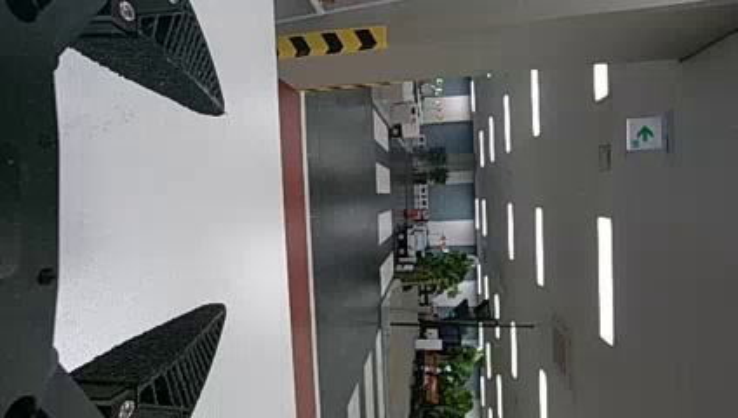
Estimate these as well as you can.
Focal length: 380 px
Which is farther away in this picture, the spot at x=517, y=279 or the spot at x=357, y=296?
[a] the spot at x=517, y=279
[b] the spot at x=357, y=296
a

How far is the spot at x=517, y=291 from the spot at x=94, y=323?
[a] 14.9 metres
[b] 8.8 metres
b

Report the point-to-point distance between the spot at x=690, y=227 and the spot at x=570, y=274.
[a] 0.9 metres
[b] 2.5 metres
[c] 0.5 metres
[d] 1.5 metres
b

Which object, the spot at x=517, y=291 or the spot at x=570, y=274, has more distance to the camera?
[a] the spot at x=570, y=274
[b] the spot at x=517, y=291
b

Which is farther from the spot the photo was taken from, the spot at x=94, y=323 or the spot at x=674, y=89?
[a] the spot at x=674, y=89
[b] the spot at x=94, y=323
a

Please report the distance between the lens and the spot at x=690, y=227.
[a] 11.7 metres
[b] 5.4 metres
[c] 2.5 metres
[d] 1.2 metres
c

